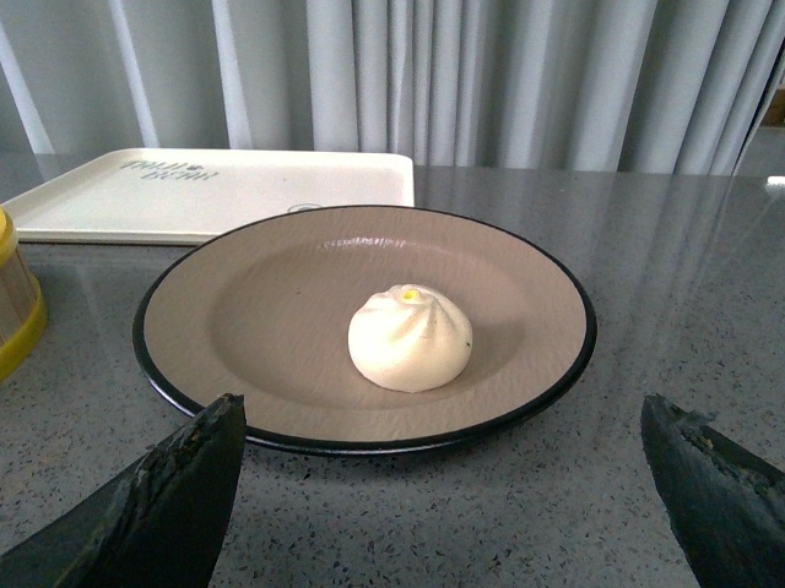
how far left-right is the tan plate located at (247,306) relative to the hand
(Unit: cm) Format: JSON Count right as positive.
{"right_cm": -8.9}
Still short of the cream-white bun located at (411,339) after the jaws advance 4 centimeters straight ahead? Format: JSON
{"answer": true}
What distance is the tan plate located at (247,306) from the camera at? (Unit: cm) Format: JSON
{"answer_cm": 26.9}
